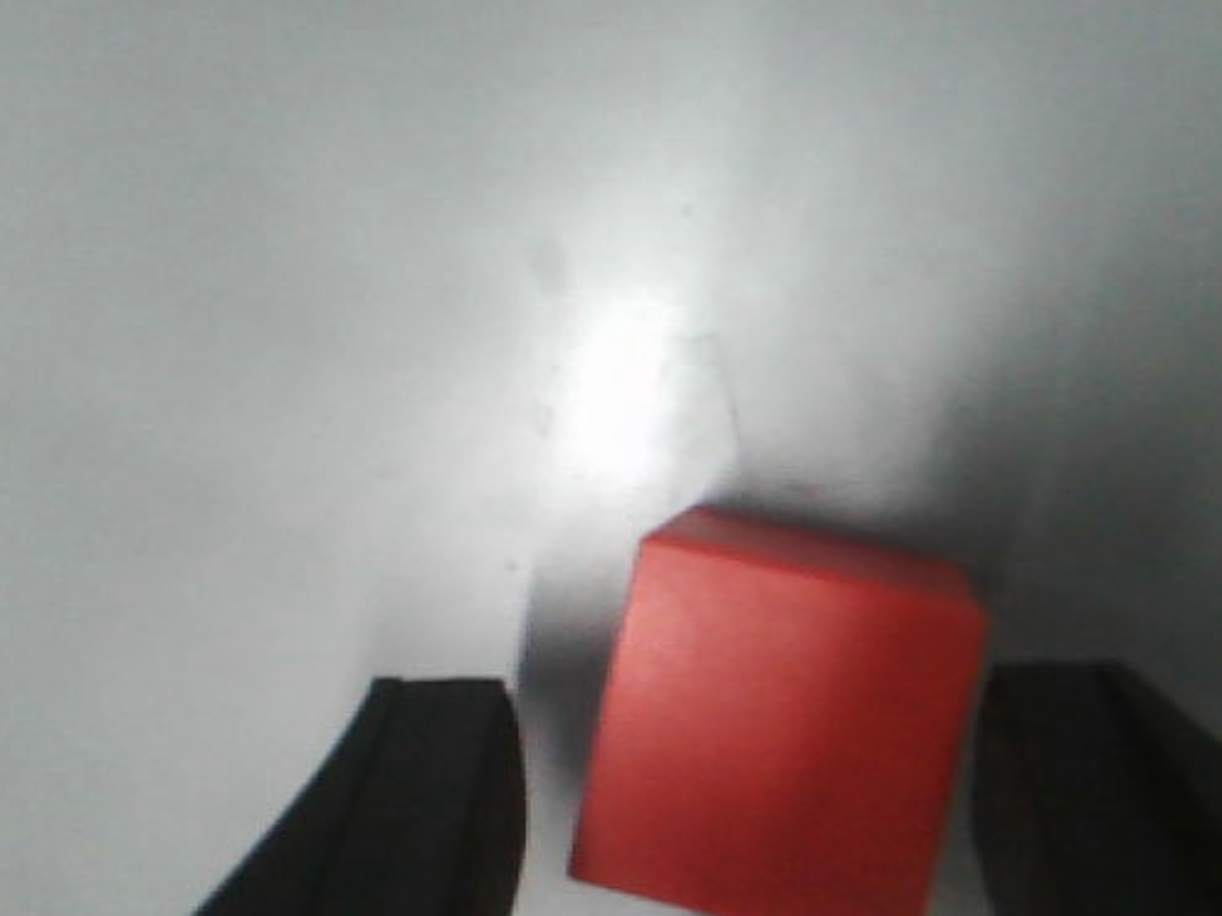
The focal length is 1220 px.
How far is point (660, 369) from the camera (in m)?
0.167
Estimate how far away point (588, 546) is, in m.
0.169
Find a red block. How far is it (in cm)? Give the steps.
Pixel: (786, 699)
Edges: (608, 691), (953, 768)
Apparent size = √((953 − 608)² + (768 − 691)²) = 353 px
Real size ≈ 3.3 cm
Distance from the camera = focal length × real size / apparent size = 1220 × 3.3 / 353 = 11.4 cm
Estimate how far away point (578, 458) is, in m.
0.169
